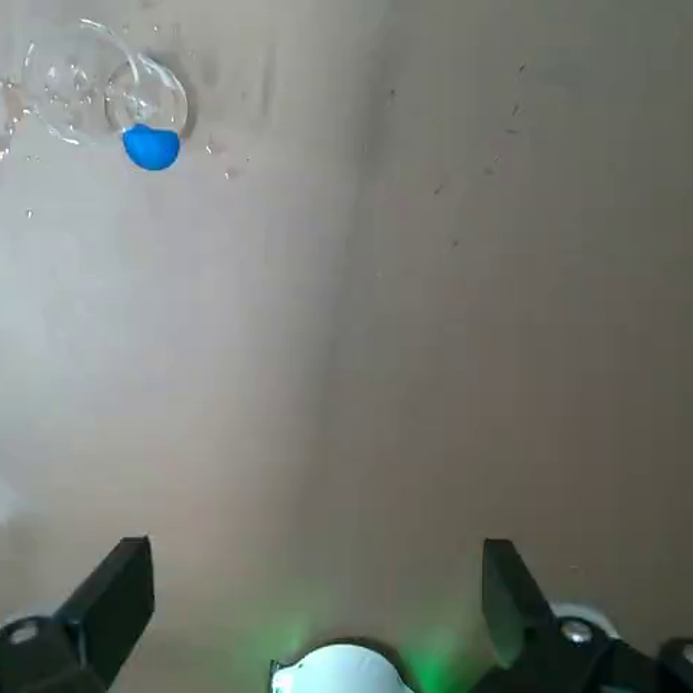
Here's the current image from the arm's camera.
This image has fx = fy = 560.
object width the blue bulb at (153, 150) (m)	0.035
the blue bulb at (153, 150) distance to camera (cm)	36.1
